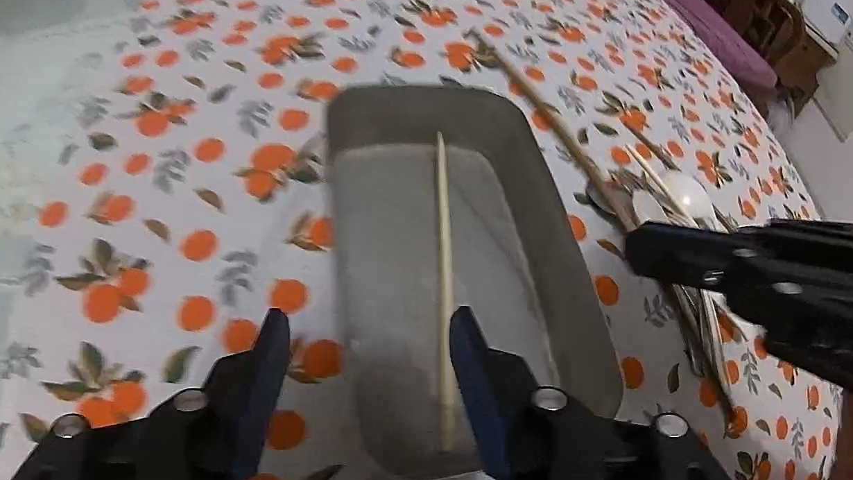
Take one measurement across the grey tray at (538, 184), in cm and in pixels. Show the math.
Physical size ≈ 13.0 cm
Edge pixels: (338, 302), (571, 231)
Size in pixels = √((571 − 338)² + (302 − 231)²) = 244 px
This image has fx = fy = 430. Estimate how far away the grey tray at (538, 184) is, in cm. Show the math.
Depth = focal length × physical size ÷ size in pixels = 430 × 13.0 ÷ 244 = 22.9 cm
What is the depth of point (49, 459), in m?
0.05
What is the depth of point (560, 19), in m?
0.45
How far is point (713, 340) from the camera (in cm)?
22.2
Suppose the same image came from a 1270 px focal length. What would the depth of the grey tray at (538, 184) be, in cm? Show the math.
Depth = focal length × physical size ÷ size in pixels = 1270 × 13.0 ÷ 244 = 67.7 cm
